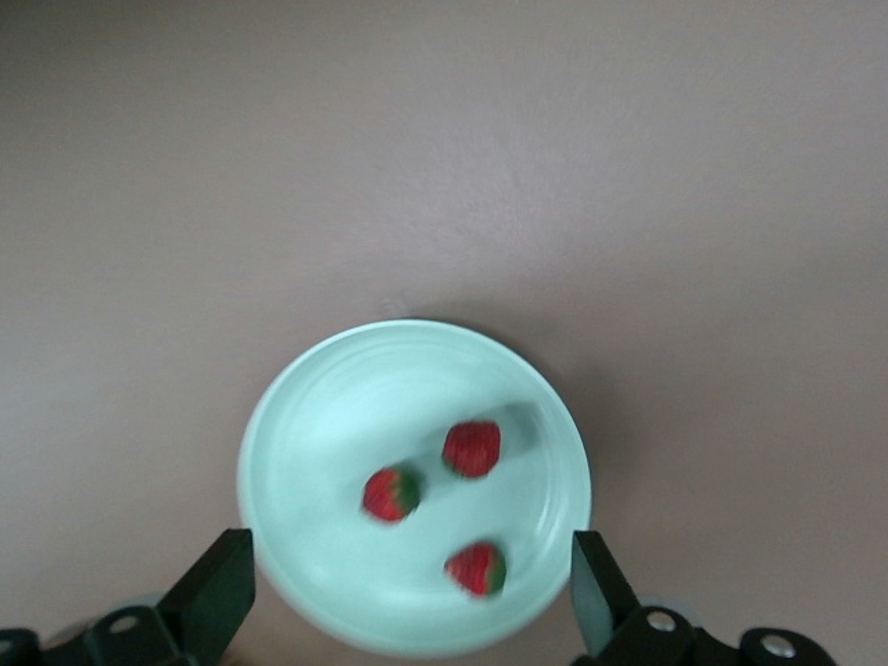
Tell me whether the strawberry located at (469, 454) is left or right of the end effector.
Right.
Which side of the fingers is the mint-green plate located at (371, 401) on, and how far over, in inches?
1.4 in left.
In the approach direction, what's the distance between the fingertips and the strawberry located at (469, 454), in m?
0.129 m.
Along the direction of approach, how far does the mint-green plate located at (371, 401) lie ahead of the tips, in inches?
6.0 in.
